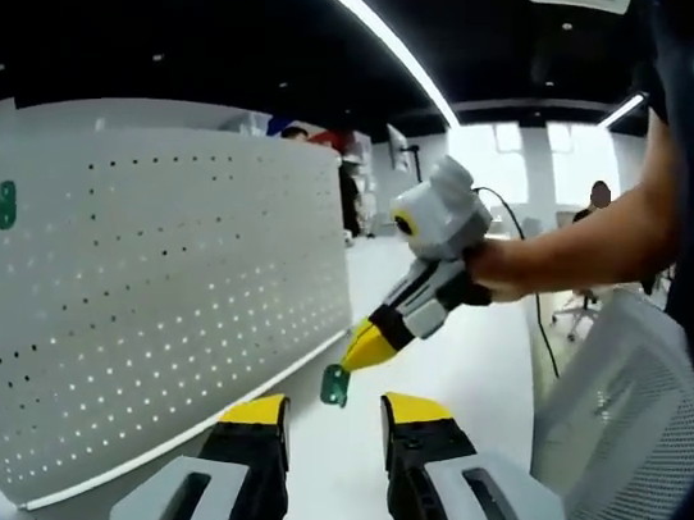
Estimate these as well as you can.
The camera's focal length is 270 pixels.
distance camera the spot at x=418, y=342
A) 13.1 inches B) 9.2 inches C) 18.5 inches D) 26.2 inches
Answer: C
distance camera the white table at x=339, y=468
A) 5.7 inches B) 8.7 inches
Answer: B
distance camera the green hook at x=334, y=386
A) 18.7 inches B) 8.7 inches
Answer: B
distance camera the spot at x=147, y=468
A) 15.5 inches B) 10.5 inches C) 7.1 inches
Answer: C
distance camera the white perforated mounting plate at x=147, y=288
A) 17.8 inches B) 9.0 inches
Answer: B
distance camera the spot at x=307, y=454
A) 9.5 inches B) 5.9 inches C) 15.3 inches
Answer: A
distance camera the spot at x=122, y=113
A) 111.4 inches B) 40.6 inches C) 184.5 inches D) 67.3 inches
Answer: D
